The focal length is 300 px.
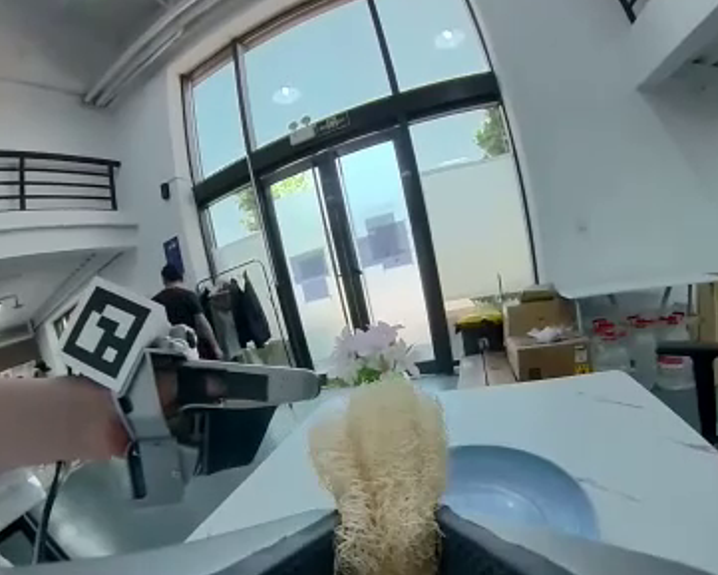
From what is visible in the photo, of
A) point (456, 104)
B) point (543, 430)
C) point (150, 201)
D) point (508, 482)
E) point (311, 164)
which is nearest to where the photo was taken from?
point (508, 482)

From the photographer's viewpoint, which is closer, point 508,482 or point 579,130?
point 508,482

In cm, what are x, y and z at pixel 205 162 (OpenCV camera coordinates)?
(-189.3, -160.4, 360.1)

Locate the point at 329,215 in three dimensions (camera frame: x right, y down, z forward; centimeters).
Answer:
(-30.0, -71.8, 306.4)

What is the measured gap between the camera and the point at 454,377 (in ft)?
8.427

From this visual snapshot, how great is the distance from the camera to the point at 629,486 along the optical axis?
203 millimetres

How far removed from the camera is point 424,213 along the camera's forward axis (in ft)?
8.963

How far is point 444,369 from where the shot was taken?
2.709 metres

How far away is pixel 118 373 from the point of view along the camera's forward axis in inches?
6.35

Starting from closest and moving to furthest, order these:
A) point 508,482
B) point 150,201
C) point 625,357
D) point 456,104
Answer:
point 508,482 → point 625,357 → point 456,104 → point 150,201

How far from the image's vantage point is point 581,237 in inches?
80.69

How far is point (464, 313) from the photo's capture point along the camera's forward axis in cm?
265.4

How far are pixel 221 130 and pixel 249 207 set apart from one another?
1119 mm

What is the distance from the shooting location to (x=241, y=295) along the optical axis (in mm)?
3084

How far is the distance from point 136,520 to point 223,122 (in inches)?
160.41

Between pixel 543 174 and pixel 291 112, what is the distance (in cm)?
255.7

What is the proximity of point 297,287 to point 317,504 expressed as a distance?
3.024 meters

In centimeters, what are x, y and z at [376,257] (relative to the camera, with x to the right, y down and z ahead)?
(16.9, -29.1, 293.8)

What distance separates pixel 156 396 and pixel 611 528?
402mm

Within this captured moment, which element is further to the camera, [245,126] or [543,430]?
[245,126]

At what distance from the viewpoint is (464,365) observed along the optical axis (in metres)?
2.166

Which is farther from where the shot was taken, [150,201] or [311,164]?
[150,201]

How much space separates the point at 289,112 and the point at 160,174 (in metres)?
1.750
